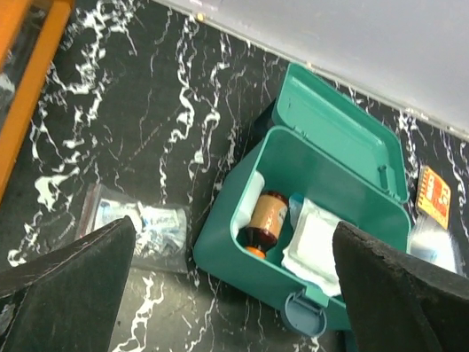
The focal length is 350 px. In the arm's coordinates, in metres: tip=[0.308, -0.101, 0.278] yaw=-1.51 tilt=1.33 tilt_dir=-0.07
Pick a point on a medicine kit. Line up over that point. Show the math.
Medicine kit: pixel (232, 262)
Where the gripper would land: (120, 296)
Error right in the picture: about 0.089 m
Error up in the picture: about 0.028 m
Picture right, in the arm's axes = (cos(yaw), sin(yaw)) = (cos(-1.51), sin(-1.51)) = (0.061, -0.998)
Picture up, in the arm's axes = (-sin(yaw), cos(yaw)) = (0.998, 0.061)
Move = error right * picture right + error up * picture up = 0.089 * (0.061, -0.998) + 0.028 * (0.998, 0.061) = (0.033, -0.087) m
Goal = tip + move = (0.308, -0.101) + (0.033, -0.087) = (0.341, -0.188) m
Distance to move = sqrt(0.033^2 + (-0.087)^2) = 0.093 m
Lined up before the move (within 0.02 m)? 0.093 >= 0.02, so no
